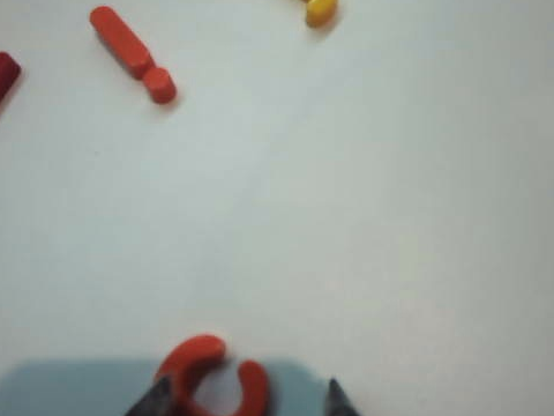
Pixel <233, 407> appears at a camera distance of 0.113 meters.
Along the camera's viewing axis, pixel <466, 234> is 0.122 meters out.
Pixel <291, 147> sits 0.131 meters from the camera.
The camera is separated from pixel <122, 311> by 0.121 meters.
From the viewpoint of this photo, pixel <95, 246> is 0.126 meters away.
